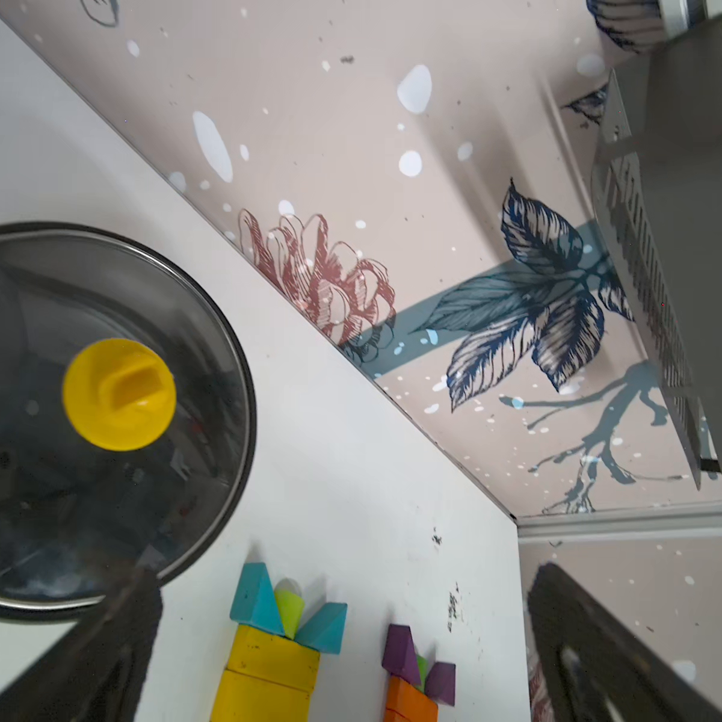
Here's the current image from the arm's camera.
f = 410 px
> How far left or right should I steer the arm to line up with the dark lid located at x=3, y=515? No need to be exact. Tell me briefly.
Close to 13 cm left.
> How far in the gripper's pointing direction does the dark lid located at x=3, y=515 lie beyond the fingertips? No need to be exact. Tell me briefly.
Roughly 5 cm.
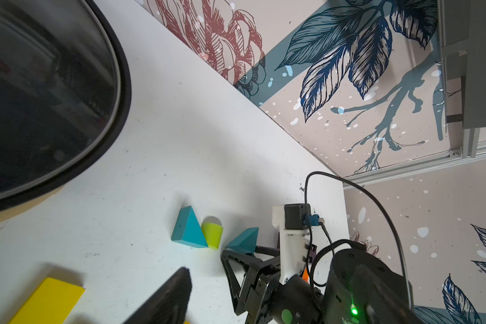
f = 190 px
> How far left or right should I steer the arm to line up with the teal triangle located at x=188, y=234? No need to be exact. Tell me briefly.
Close to 10 cm left.
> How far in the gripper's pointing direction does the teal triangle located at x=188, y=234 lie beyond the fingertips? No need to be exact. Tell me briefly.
Roughly 12 cm.
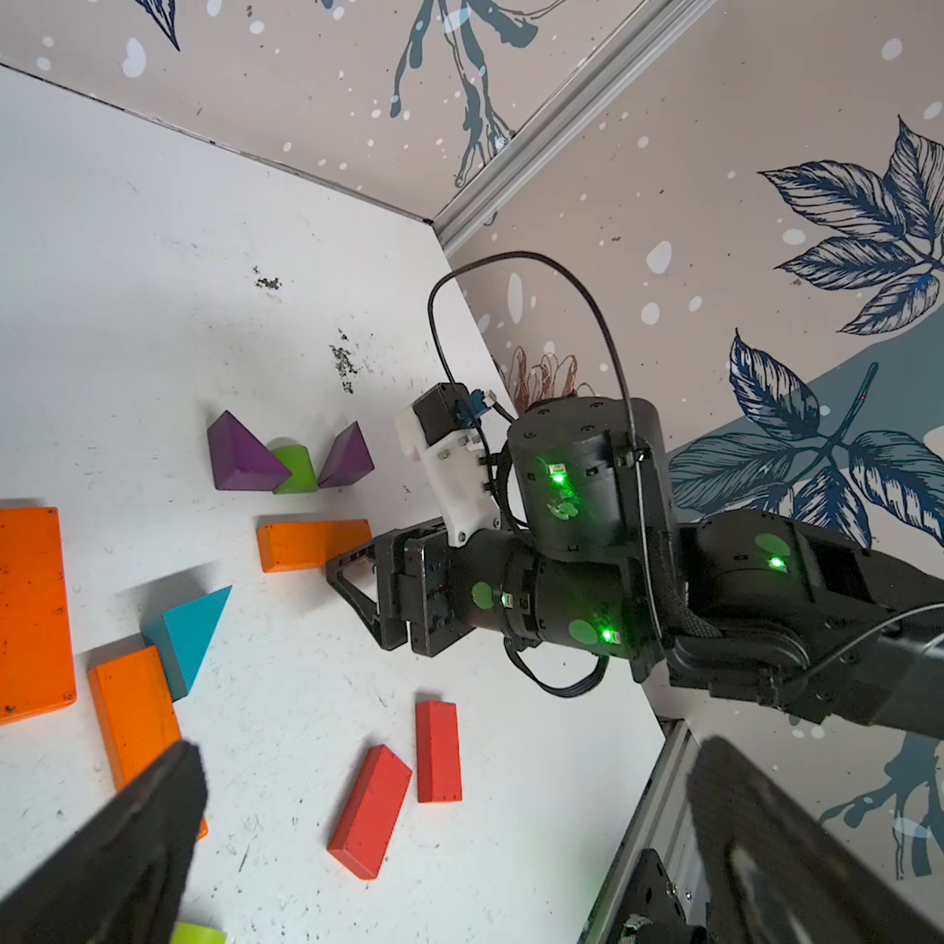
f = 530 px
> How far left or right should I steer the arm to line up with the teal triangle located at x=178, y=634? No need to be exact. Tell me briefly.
Close to 14 cm left.
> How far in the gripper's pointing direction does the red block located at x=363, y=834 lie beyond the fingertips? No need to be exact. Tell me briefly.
Roughly 12 cm.
